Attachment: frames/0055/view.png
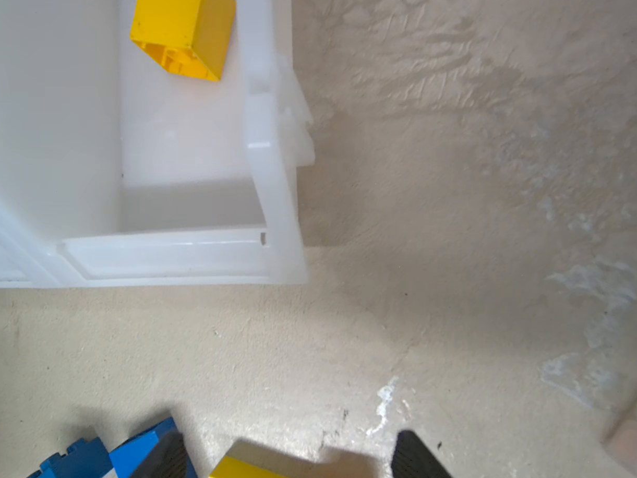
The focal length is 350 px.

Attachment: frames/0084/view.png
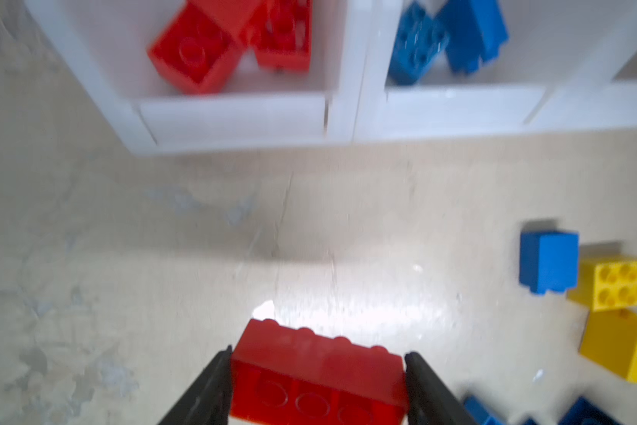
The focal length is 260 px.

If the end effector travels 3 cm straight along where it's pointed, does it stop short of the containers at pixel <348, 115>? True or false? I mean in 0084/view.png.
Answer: True
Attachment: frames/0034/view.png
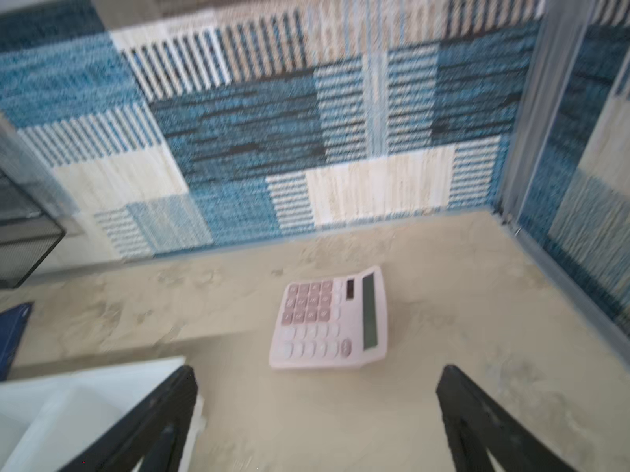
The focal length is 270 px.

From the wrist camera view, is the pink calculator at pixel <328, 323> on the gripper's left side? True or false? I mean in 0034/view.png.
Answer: False
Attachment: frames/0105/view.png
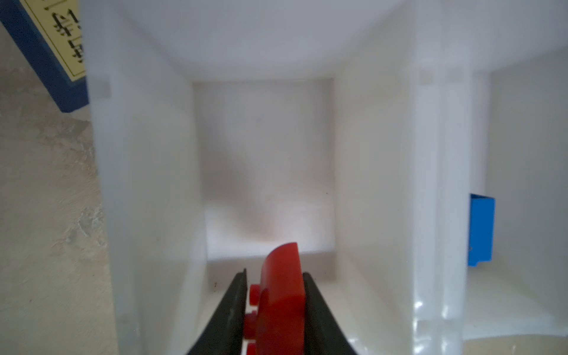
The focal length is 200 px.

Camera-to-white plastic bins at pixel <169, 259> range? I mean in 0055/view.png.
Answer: Roughly 15 cm
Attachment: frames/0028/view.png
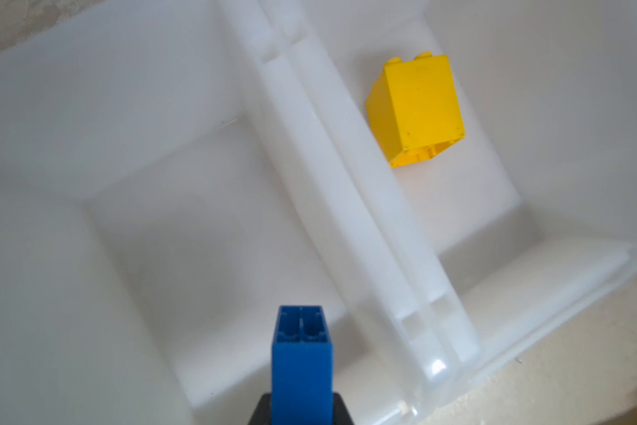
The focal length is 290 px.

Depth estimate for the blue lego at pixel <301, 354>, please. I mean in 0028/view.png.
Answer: Roughly 7 cm
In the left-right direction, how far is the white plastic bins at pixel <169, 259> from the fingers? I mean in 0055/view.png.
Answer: 5 cm to the left
